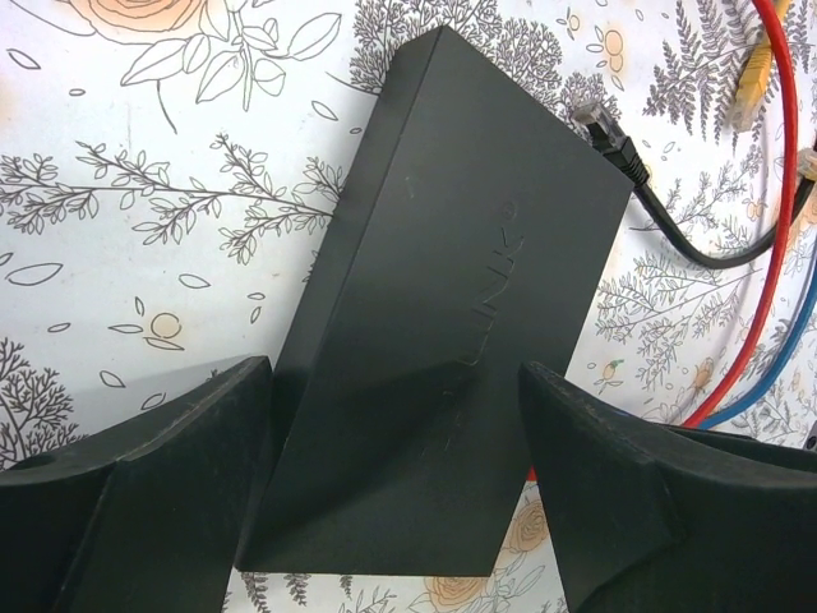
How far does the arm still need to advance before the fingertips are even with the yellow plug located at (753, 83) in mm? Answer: Around 169mm.
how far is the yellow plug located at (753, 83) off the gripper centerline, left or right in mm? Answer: Right by 181mm.
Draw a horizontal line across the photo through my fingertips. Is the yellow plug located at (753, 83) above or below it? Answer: Above.
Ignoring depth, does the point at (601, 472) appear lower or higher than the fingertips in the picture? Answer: Lower.
